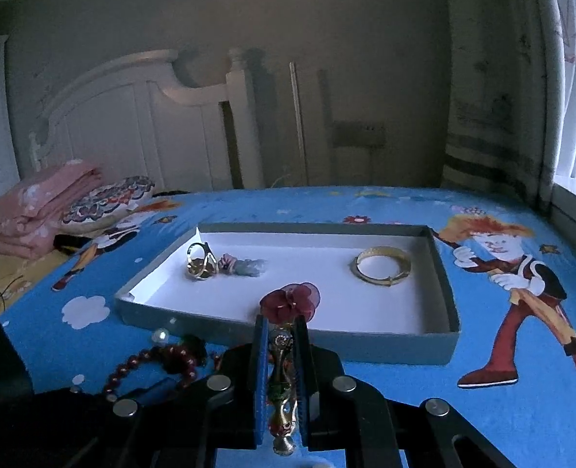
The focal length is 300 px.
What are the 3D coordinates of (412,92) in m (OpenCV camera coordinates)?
(0.415, -0.473, 0.854)

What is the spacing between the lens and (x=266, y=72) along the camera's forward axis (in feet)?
3.106

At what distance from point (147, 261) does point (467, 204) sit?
1.722 ft

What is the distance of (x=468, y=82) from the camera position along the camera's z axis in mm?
573

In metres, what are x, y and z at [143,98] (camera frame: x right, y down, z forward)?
(-0.595, -0.575, 1.053)

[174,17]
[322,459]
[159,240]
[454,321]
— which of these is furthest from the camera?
[174,17]

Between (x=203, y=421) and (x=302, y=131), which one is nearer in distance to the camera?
(x=203, y=421)

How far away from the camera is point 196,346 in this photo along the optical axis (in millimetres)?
219

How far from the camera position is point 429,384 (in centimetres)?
16.9

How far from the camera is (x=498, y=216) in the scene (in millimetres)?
406

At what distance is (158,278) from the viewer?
0.313 m

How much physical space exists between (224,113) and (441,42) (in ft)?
2.667

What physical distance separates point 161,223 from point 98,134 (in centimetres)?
104.9

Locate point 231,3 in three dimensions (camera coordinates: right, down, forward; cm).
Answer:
(-20.1, -86.5, 85.6)

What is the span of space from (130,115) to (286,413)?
133.7 centimetres

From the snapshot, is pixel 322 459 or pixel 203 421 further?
pixel 322 459

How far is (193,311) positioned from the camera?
0.890 ft

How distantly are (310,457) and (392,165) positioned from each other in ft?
3.217

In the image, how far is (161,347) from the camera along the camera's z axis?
0.220 metres

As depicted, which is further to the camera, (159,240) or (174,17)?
(174,17)

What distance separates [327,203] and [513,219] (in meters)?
0.326

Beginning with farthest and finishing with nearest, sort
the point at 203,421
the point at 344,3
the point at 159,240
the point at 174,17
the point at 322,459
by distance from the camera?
1. the point at 174,17
2. the point at 344,3
3. the point at 159,240
4. the point at 322,459
5. the point at 203,421

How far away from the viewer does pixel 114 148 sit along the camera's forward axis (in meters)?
1.176
